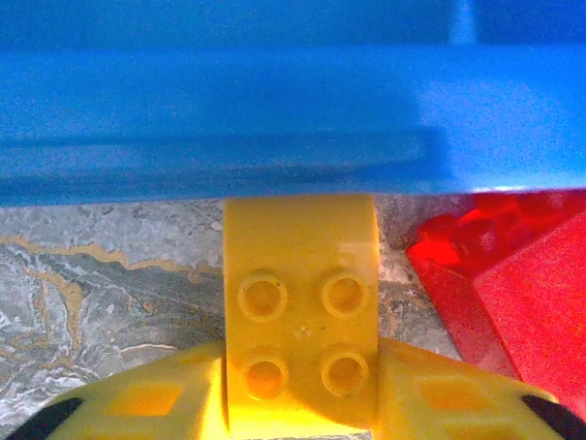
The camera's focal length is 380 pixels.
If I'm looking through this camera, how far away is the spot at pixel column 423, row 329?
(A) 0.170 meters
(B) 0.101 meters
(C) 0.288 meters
B
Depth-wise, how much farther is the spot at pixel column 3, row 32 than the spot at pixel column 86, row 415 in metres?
0.025 meters
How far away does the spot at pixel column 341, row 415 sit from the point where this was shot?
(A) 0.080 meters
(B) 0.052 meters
A
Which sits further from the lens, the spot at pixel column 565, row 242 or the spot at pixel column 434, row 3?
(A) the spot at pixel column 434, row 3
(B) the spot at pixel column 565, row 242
A
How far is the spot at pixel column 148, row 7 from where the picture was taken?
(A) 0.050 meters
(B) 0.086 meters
B
